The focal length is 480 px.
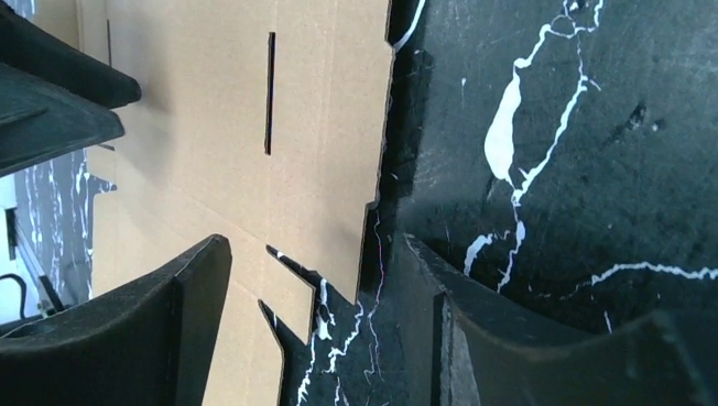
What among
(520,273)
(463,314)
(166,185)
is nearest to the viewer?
(463,314)

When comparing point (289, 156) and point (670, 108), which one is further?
point (289, 156)

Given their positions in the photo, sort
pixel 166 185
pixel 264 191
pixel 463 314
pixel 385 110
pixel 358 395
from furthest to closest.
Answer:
1. pixel 166 185
2. pixel 264 191
3. pixel 358 395
4. pixel 385 110
5. pixel 463 314

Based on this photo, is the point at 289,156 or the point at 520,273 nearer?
the point at 520,273

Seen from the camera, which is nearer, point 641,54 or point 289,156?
point 641,54

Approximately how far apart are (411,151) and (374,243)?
3.6cm

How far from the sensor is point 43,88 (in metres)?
0.22

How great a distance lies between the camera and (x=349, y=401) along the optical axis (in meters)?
0.19

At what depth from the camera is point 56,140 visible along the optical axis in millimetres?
229

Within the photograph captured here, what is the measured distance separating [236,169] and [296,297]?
0.07 meters

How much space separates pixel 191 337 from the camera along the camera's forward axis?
10.7 centimetres

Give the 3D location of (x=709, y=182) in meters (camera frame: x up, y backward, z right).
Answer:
(0.004, -0.097, 0.069)

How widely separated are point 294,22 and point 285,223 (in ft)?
0.27

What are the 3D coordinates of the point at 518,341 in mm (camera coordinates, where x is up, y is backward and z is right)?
(-18, -65, 21)

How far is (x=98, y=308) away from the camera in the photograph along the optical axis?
86 millimetres

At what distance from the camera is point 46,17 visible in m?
0.37

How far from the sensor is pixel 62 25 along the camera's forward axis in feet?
1.22

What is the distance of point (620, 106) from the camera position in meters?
0.11

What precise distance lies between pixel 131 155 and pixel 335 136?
0.21 m

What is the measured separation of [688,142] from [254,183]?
0.16m

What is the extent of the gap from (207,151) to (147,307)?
16.7 cm

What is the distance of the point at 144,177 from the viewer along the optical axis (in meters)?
0.31

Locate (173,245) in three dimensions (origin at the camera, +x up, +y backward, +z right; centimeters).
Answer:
(-2.6, -28.6, -11.3)
